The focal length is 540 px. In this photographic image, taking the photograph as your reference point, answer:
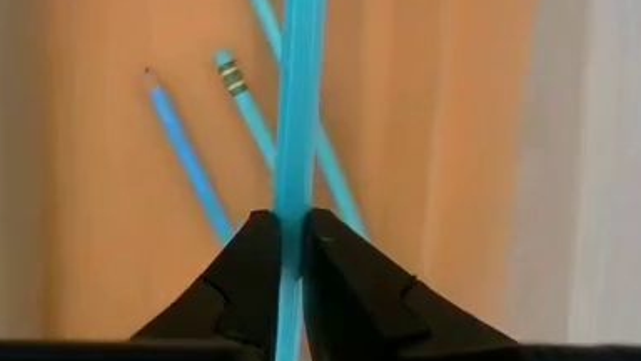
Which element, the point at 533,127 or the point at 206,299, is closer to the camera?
the point at 206,299

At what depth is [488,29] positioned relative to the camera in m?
0.230

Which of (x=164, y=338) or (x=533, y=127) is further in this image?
(x=533, y=127)

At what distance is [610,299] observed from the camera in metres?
0.253

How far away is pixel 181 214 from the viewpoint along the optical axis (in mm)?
232

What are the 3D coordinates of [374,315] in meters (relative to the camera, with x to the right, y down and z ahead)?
(0.006, 0.016, 0.067)

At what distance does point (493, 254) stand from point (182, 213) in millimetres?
134

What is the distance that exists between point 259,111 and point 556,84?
0.404ft

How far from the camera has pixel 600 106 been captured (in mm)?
238

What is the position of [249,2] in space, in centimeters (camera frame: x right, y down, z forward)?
(-3.0, -7.4, 21.9)

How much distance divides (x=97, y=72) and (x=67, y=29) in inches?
0.89

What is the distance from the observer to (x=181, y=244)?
9.20 inches

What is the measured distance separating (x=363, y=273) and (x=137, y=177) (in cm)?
17.3

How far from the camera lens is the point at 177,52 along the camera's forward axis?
220 millimetres

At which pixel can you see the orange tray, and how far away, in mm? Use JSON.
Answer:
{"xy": [72, 34], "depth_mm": 215}

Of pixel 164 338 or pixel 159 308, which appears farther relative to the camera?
pixel 159 308

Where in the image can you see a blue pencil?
(299, 34)

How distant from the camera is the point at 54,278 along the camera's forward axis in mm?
233

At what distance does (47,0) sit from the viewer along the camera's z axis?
0.211 metres
